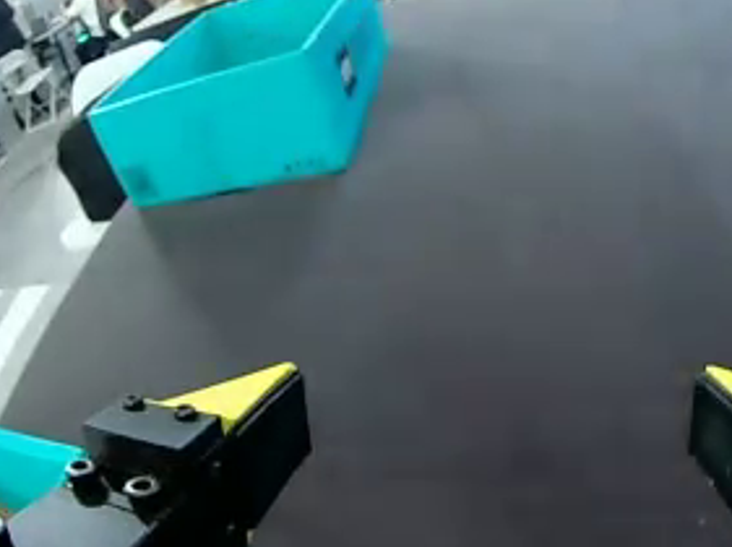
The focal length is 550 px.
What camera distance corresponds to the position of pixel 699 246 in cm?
34.9

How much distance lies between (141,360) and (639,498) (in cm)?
39.6

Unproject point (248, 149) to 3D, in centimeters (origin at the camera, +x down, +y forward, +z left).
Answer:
(-12.8, 58.1, 13.0)

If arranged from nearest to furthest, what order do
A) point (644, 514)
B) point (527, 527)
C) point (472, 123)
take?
point (644, 514) → point (527, 527) → point (472, 123)

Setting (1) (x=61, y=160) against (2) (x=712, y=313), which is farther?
(1) (x=61, y=160)

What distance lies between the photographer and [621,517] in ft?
0.808

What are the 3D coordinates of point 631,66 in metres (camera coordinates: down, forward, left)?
(-0.245, 0.569, -0.314)

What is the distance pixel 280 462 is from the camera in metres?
0.109

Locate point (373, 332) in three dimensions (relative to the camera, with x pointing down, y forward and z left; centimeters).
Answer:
(4.3, 40.2, -0.5)

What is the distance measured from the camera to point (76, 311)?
1.799 feet

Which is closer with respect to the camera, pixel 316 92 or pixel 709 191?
pixel 709 191

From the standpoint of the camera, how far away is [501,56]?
68.6cm

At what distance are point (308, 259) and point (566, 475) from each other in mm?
292

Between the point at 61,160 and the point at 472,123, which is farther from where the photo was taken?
the point at 61,160

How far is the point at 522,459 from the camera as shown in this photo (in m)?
0.293

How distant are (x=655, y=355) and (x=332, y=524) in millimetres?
220

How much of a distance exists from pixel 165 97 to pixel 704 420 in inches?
22.71

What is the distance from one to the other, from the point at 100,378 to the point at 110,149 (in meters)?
0.290

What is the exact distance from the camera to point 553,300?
1.202 feet

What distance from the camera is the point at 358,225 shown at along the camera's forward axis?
50.4cm

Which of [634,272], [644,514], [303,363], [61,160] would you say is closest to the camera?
[644,514]

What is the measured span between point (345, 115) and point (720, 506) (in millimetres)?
513

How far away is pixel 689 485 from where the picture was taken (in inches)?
9.49
